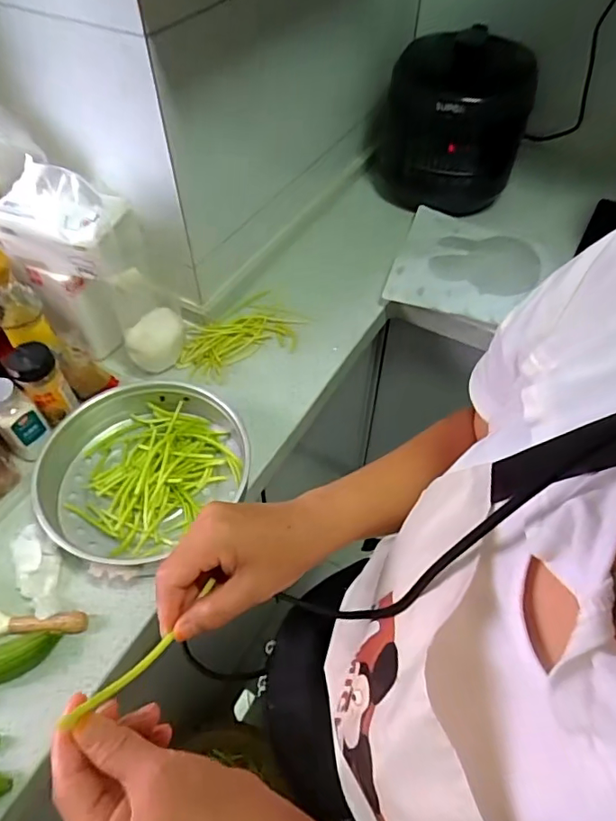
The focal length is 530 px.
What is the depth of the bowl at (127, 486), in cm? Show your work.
Edge pixels: (33, 474), (248, 474)
True span: about 27.8 cm
Span in the image = 248 - 33 = 215 px
Distance = focal length * true span / span in the image = 530 * 27.8 / 215 = 68.5 cm
